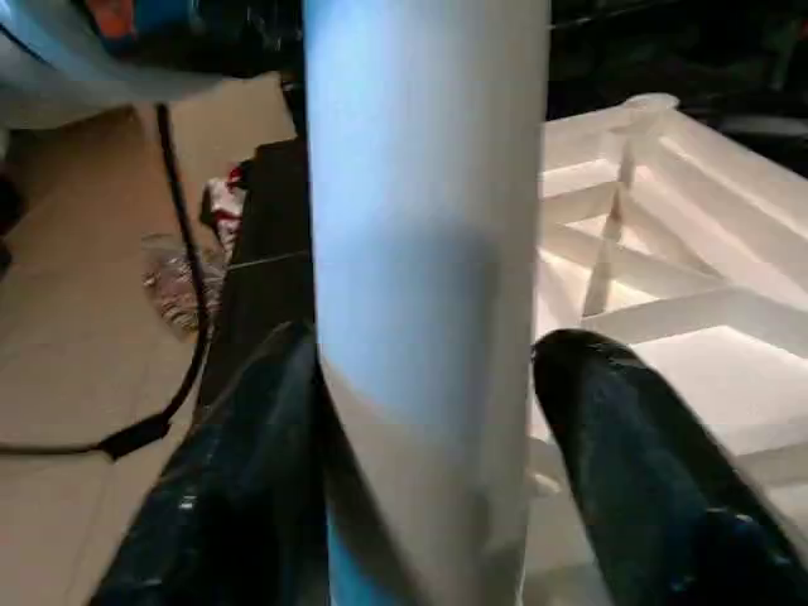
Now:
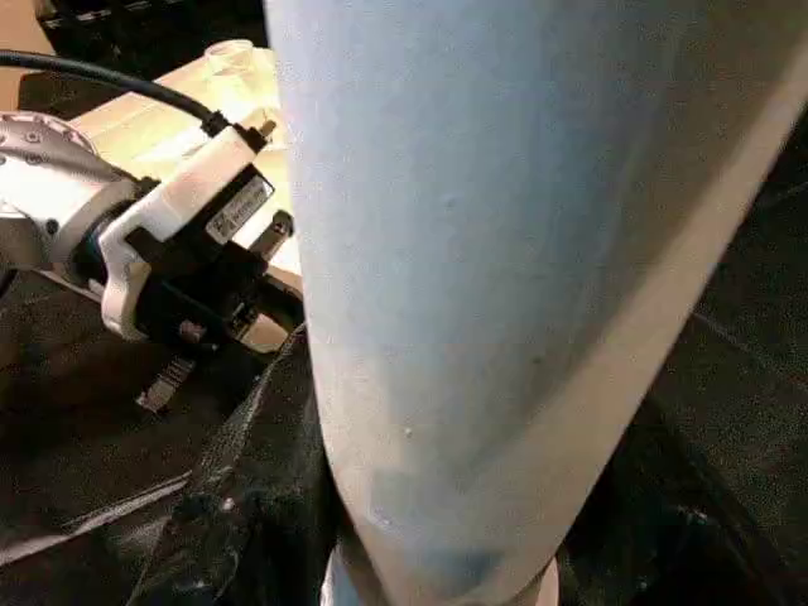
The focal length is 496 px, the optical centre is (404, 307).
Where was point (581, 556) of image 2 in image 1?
on the gripper
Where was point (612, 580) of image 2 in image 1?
on the gripper
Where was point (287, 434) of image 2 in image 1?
on the gripper
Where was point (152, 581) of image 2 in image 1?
on the gripper
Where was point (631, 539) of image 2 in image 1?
on the gripper
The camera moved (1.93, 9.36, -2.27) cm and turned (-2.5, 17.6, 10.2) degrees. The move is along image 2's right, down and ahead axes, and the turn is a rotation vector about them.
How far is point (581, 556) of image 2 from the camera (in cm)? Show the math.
In image 1: it moves with the camera, so can't triangulate
Depth by eye ≈ 7.9 cm
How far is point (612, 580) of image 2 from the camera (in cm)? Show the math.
In image 1: it moves with the camera, so can't triangulate
Depth by eye ≈ 7.2 cm
